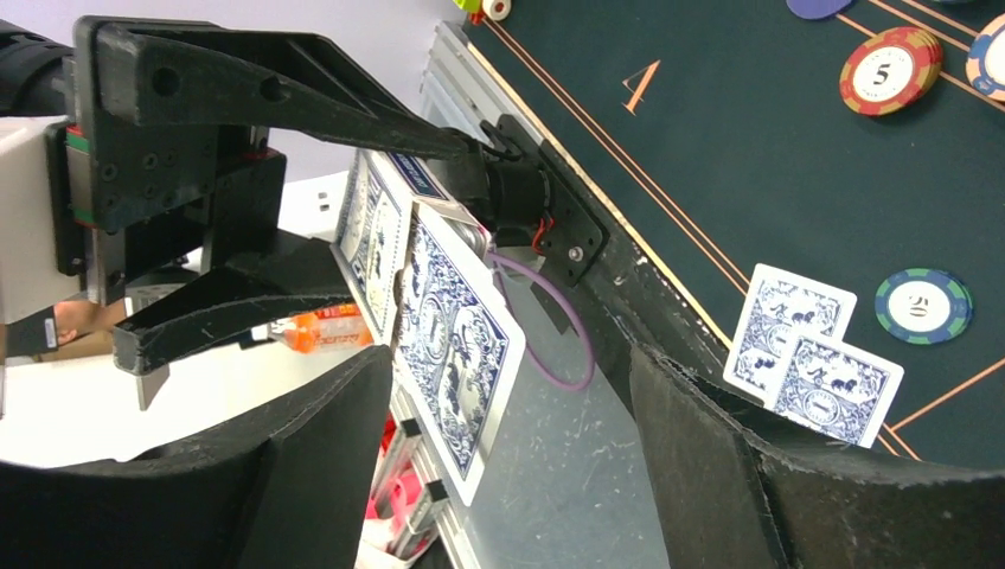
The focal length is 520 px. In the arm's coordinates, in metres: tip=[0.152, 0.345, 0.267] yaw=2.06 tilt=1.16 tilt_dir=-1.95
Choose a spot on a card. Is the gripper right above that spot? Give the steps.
Card: at (832, 394)
Going straight down, the gripper lands at: (505, 382)
Gap right in the image ~ -0.022 m (as if seen from straight overhead; perspective puts the point's pixel right of the landing spot)
Gap up in the image ~ -0.043 m
Image right, in the arm's axes = (cos(yaw), sin(yaw)) = (cos(2.06), sin(2.06)) = (-0.470, 0.883)
Image up, in the arm's axes = (-sin(yaw), cos(yaw)) = (-0.883, -0.470)
Move = gap right * image right + gap up * image up = -0.022 * (-0.470, 0.883) + (-0.043) * (-0.883, -0.470) = (0.048, 0.001) m
Goal = tip + move = (0.152, 0.345) + (0.048, 0.001) = (0.200, 0.346) m
Distance to move = sqrt(0.048**2 + 0.001**2) = 0.048 m
Lined up (within 0.02 m)? 0.048 >= 0.02, so no
